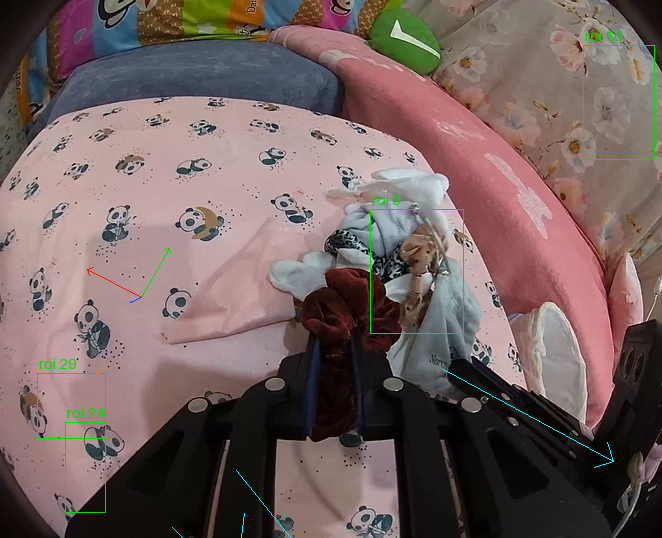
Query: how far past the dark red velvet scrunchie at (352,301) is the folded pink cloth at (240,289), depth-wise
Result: 2.8 centimeters.
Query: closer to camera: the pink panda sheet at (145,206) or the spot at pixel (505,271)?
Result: The pink panda sheet at (145,206).
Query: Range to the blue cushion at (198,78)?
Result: 31.7 centimeters.
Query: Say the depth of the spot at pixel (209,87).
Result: 33.7 centimeters.
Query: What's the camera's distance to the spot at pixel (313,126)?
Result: 29.5 centimeters.
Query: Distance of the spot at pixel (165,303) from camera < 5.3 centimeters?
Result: No.
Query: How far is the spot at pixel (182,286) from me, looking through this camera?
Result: 13.9 centimeters.
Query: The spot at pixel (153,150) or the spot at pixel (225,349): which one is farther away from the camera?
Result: The spot at pixel (153,150).
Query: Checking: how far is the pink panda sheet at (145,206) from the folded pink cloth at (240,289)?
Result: 10.7 centimeters.
